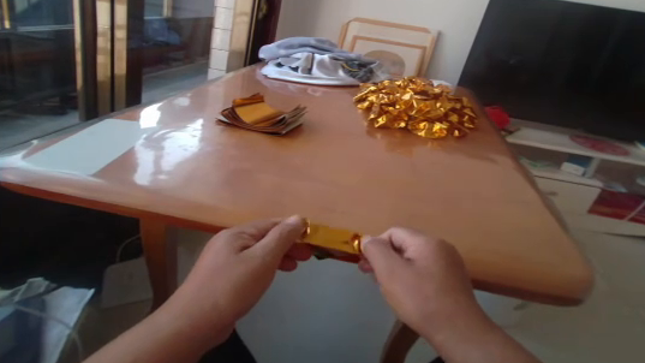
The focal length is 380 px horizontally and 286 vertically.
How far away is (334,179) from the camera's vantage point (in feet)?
2.049

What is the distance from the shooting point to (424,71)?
5.997 feet

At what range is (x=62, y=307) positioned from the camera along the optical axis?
2.485 ft

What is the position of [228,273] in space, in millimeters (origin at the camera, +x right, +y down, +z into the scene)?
(-68, 84, 331)

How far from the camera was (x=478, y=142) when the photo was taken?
33.95 inches

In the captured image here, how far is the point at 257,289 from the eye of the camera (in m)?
0.345

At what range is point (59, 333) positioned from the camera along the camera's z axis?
72.4 cm

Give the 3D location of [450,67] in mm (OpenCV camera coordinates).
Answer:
(639, -740, 1750)

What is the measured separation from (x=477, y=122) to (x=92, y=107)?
1.069 meters

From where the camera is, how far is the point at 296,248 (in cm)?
41.4

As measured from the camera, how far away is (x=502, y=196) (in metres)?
0.628

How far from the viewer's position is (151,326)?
308 mm

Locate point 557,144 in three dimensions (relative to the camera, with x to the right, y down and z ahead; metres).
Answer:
(1.068, -0.218, 1.680)
